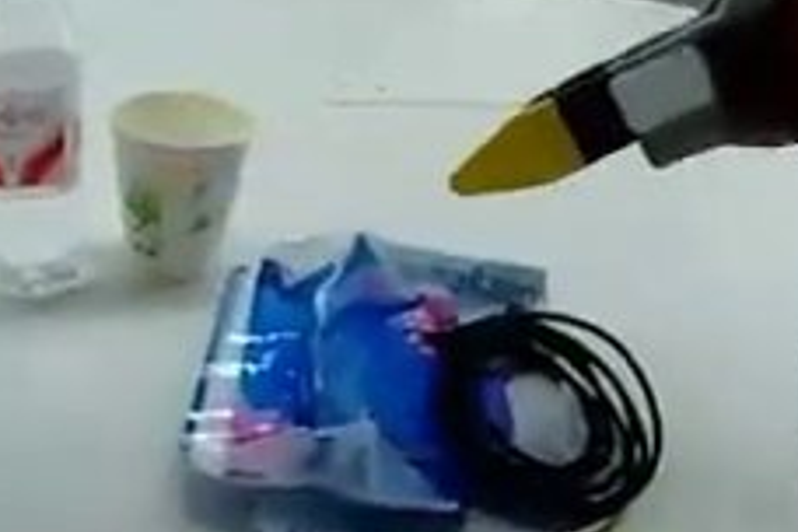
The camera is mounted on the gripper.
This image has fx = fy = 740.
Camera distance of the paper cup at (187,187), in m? 0.337
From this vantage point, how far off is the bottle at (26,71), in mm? 273
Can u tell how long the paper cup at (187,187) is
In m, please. 0.097
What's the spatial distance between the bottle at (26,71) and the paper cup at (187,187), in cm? 9.6
